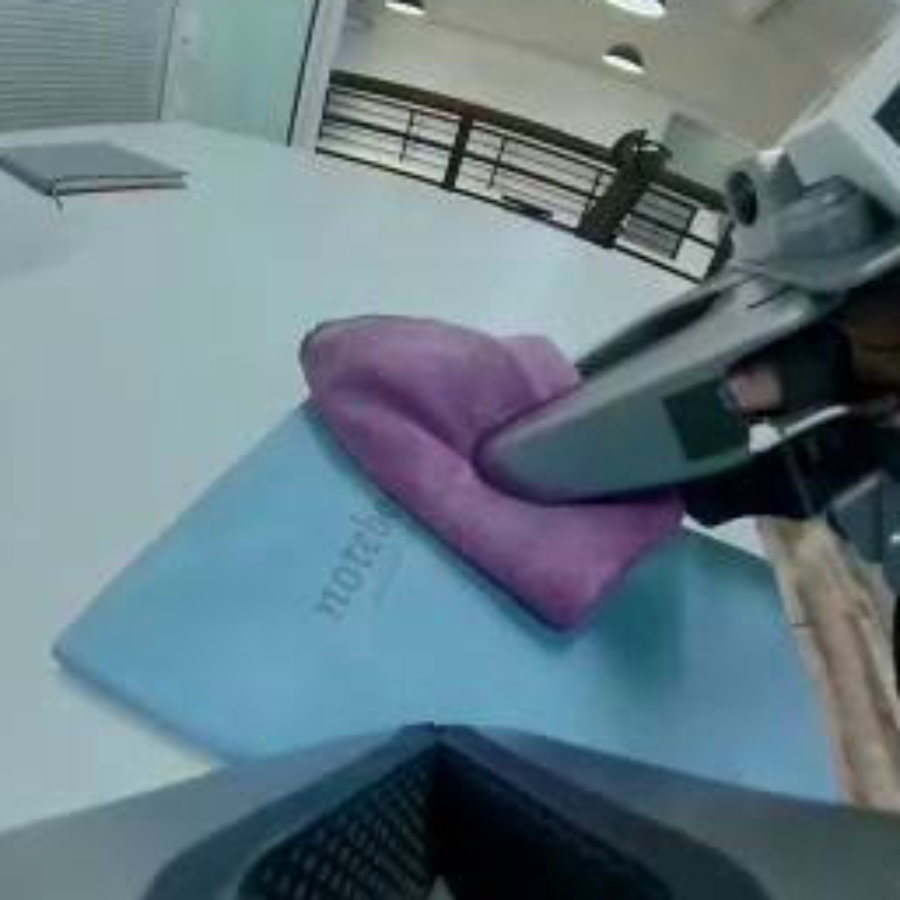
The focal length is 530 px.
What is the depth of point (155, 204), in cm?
43.0
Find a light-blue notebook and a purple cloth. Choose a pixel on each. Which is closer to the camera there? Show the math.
Light-blue notebook: at (288, 614), depth ≈ 13.1 cm
Purple cloth: at (407, 397), depth ≈ 17.0 cm
Compare the depths: 13.1 < 17.0
Answer: light-blue notebook
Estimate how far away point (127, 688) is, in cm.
10.4
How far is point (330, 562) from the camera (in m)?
0.148
